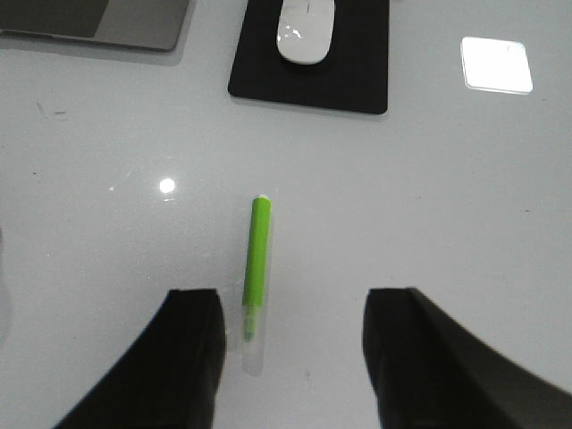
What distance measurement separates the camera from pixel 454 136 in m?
0.44

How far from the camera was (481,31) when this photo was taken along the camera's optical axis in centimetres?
50.7

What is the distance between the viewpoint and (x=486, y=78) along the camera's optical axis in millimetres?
474

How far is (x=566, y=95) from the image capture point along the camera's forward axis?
0.47 meters

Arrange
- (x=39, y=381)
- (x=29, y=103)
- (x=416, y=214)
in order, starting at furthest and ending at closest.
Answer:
(x=29, y=103) → (x=416, y=214) → (x=39, y=381)

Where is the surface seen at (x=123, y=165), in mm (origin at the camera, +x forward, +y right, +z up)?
(401, -145, 35)

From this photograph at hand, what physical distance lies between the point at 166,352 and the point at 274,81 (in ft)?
1.31

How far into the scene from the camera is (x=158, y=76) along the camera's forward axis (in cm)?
45.2

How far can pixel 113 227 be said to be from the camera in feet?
1.23

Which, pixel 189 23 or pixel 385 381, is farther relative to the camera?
pixel 189 23

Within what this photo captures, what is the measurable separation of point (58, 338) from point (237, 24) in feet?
1.18

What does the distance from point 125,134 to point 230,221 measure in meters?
0.14

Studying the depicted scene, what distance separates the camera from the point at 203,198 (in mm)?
391

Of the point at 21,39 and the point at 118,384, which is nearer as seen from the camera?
the point at 118,384

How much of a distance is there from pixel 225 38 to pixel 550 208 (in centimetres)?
36.5

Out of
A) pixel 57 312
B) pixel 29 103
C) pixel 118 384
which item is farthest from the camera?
pixel 29 103

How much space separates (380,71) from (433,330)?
41.8 centimetres

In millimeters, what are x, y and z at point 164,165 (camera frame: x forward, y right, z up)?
(404, -109, 35)

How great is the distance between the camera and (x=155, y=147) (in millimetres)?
413

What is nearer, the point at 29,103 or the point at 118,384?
the point at 118,384

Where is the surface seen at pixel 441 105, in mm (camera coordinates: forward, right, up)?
(453, 163, 102)

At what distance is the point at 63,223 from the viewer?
1.224ft

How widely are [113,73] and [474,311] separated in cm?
40.3
